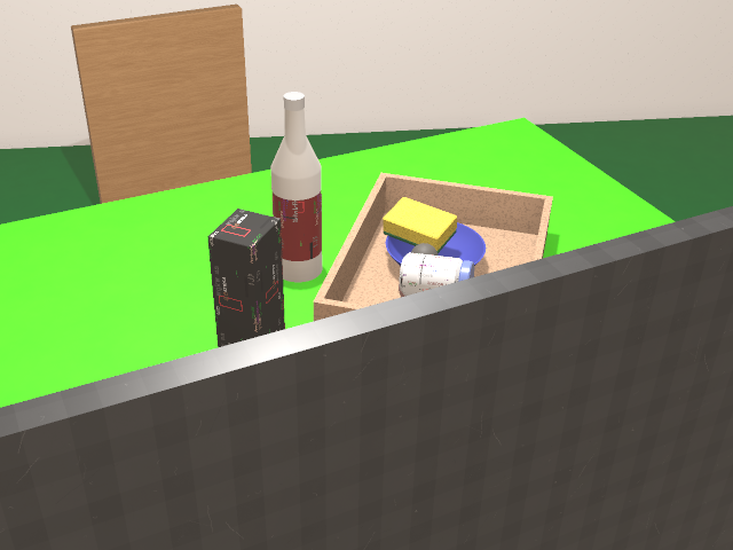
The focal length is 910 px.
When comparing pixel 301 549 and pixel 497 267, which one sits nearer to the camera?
pixel 301 549

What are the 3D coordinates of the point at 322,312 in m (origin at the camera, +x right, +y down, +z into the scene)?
(-0.062, 0.053, 1.289)

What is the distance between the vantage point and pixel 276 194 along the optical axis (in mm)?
1376

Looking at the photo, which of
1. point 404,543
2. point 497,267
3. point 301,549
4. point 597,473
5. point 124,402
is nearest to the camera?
point 124,402

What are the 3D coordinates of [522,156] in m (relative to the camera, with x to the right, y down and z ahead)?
(0.314, -0.238, 1.828)

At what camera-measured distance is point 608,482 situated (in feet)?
2.183

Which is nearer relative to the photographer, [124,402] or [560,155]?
[124,402]

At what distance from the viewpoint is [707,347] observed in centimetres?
62.9

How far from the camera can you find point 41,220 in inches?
62.66

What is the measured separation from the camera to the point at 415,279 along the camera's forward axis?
1.304 metres

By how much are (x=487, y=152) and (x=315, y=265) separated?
557 millimetres

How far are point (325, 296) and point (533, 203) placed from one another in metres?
0.447

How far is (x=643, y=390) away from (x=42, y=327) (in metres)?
0.984

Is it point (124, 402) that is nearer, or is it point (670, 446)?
point (124, 402)

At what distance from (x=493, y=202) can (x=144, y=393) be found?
119.1 cm

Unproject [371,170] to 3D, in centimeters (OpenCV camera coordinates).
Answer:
(1.0, -20.3, 176.8)

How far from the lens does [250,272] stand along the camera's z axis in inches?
46.81

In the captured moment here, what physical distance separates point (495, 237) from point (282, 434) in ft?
3.685

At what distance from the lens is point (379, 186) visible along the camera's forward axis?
1.562 meters

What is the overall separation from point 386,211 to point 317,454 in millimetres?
1144

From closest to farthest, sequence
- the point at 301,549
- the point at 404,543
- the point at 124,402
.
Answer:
the point at 124,402
the point at 301,549
the point at 404,543

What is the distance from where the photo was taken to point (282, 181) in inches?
53.31

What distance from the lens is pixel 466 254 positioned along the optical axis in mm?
1502
